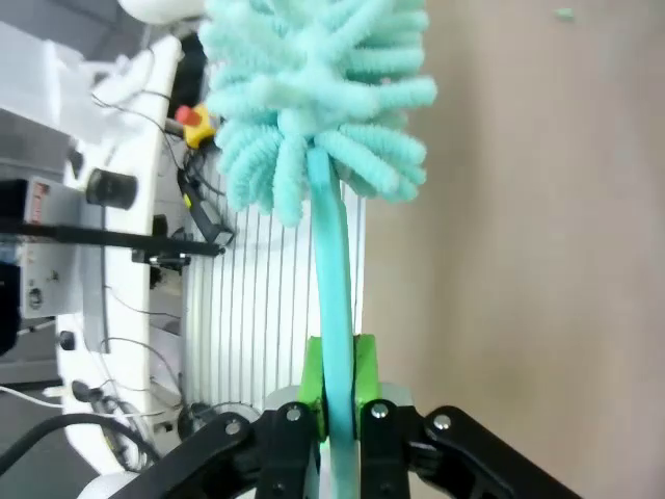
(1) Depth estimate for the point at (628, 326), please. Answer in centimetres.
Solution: 28.0 cm.
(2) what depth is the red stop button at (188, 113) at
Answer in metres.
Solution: 0.697 m.
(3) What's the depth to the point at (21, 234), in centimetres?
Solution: 31.9 cm.
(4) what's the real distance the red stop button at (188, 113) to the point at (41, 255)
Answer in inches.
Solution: 20.3 in.
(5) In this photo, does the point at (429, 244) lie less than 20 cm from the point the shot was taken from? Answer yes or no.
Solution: No.
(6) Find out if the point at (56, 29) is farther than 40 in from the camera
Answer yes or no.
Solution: Yes.
